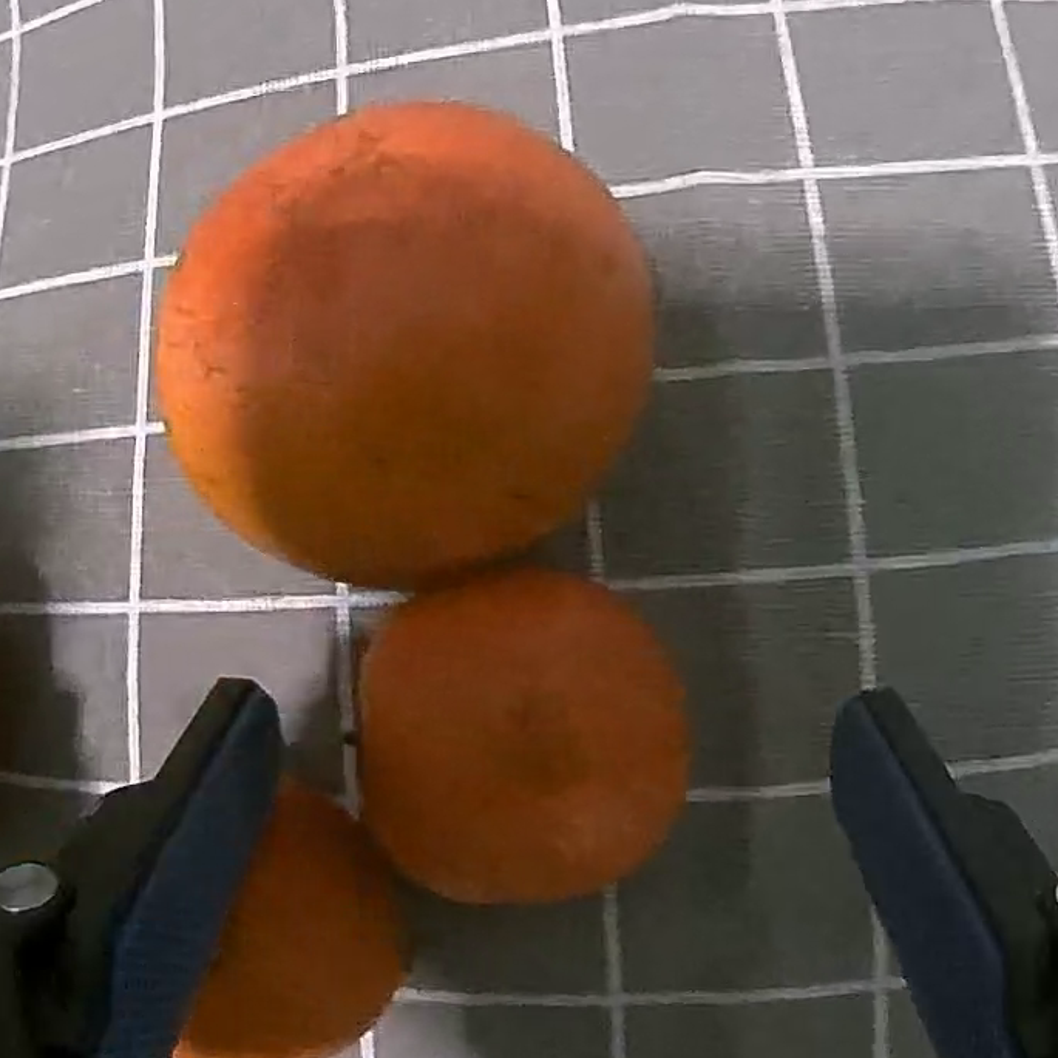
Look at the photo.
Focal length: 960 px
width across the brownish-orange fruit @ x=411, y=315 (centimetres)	6.1
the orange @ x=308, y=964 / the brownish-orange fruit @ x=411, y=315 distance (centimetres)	8.1
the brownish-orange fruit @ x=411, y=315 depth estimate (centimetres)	10.1
